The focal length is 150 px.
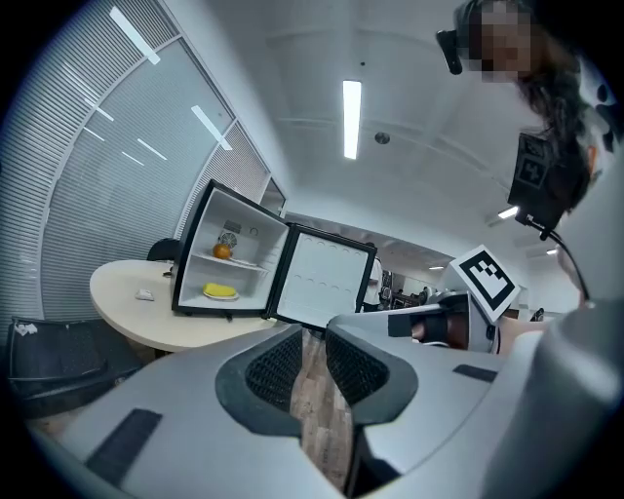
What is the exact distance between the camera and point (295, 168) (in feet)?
10.050

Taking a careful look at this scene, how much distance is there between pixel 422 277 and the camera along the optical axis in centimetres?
350.1

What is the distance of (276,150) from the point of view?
2.278 metres

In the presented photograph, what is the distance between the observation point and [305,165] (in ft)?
10.557

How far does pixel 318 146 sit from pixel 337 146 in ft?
1.291

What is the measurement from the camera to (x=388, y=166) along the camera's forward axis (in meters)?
2.544

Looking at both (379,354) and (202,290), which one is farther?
(202,290)

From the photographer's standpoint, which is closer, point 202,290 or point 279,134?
point 202,290

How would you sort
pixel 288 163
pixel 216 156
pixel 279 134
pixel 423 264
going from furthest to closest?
pixel 423 264 → pixel 288 163 → pixel 279 134 → pixel 216 156

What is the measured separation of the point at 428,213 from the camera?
260.0cm

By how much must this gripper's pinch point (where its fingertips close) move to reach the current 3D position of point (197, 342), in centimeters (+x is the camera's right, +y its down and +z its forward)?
(-33.8, 21.2, 20.3)

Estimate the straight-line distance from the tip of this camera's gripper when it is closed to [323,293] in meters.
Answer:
0.557

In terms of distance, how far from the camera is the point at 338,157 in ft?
9.016

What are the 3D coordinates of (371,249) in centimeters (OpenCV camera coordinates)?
(27.7, 0.1, 66.6)

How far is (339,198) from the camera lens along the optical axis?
9.800ft

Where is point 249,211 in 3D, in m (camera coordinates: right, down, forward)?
(-0.267, -0.162, 0.573)

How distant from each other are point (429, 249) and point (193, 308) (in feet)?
11.842

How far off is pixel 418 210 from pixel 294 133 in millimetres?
2923

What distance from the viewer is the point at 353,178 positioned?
295.4cm

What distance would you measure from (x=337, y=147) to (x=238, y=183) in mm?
2003

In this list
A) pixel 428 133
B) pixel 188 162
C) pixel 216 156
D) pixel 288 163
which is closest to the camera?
pixel 188 162

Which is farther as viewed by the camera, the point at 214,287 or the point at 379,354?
the point at 214,287

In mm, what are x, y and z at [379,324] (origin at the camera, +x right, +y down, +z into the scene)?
(55, 61, 108)

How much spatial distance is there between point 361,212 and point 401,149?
1417 millimetres

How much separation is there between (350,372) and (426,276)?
467.3 cm

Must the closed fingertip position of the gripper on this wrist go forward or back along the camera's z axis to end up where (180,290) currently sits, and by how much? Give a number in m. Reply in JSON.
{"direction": "forward", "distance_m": 0.267}

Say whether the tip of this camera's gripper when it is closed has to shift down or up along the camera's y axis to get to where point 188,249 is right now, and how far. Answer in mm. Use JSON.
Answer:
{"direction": "up", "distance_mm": 53}
